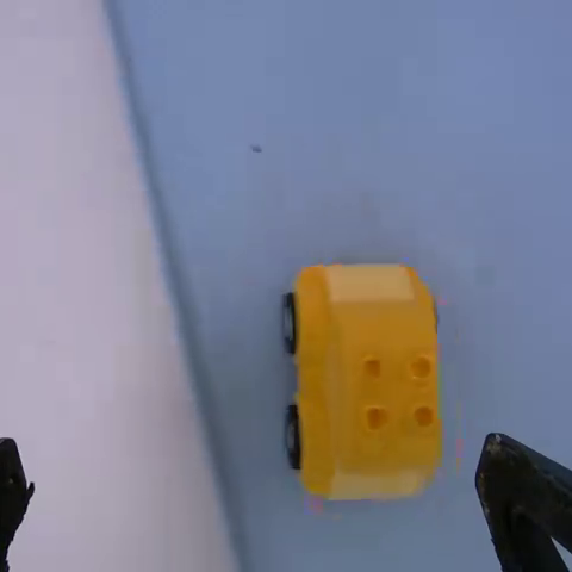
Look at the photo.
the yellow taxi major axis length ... 9 centimeters
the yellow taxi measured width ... 5 centimeters
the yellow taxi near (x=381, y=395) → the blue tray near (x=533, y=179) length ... 15 centimeters
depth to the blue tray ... 23 centimeters
